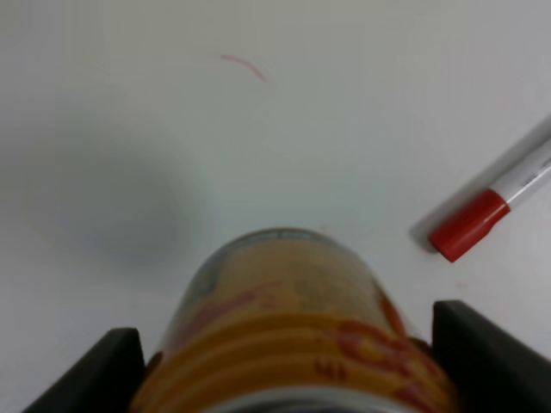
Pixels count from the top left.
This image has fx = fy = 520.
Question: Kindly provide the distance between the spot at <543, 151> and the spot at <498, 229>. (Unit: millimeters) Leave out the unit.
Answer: 44

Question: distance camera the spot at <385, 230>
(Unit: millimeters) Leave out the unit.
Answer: 271

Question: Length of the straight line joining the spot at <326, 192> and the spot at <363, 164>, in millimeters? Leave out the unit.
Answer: 24

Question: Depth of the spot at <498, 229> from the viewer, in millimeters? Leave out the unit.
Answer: 270

